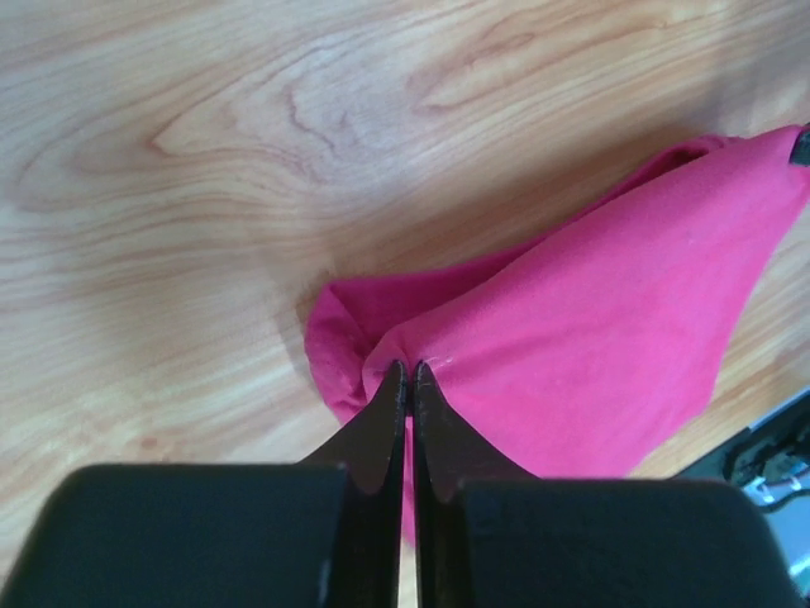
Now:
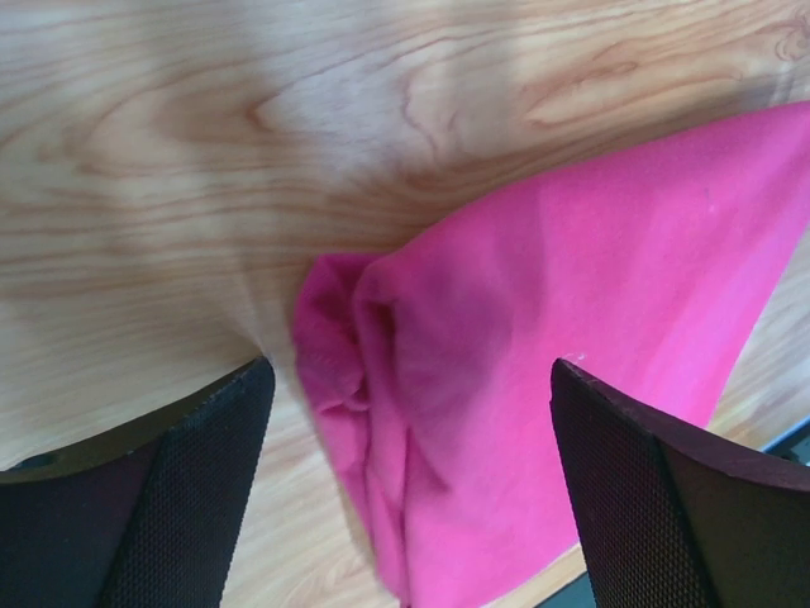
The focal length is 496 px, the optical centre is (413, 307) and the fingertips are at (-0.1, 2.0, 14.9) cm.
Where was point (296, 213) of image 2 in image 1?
[213, 220]
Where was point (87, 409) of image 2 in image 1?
[74, 396]
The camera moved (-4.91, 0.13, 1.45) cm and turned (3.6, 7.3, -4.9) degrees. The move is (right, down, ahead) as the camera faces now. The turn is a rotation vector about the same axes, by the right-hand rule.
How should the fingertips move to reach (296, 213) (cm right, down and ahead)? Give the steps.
Match in image 1: (213, 220)
Lens distortion: small
With the camera's turn undone = (213, 220) rotated by (-3.6, -7.3, 4.9) degrees = (145, 227)
Parallax in x = 145 - 296 = -151 px
Pixels from centre = 145 - 413 = -268 px
Depth = (focal length · move right - pixels from centre · move ahead) / parallax = (496 · (-4.91) - (-268) · 1.45) / (-151) = (-2435.36 - (-388.6)) / (-151) = -2046.76 / (-151) = 13.6 cm
Right of the camera = (x - centre x) · depth / focal length = (296 - 413) · 13.6 / 496 = -3.2 cm
Down from the camera = (y - centre y) · depth / focal length = (213 - 307) · 13.6 / 496 = -2.6 cm
From the fingertips = (right, down, depth) - fingertips = (-3.2, -2.6, 13.6) - (-0.1, 2.0, 14.9) = (-3.1, -4.6, -1.3) cm
Between the fingers? no
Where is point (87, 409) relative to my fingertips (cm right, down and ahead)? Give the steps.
Match in image 1: (74, 396)
Lens distortion: small
With the camera's turn undone = (74, 396) rotated by (-3.6, -7.3, 4.9) degrees = (-42, 404)
Parallax in x = -42 - 87 = -129 px
Pixels from centre = -42 - 413 = -455 px
Depth = (focal length · move right - pixels from centre · move ahead) / parallax = (496 · (-4.91) - (-455) · 1.45) / (-129) = (-2435.36 - (-659.75)) / (-129) = -1775.61 / (-129) = 13.8 cm
Right of the camera = (x - centre x) · depth / focal length = (87 - 413) · 13.8 / 496 = -9.1 cm
Down from the camera = (y - centre y) · depth / focal length = (409 - 307) · 13.8 / 496 = 2.8 cm
From the fingertips = (right, down, depth) - fingertips = (-9.1, 2.8, 13.8) - (-0.1, 2.0, 14.9) = (-9.0, 0.8, -1.1) cm
Between the fingers? no
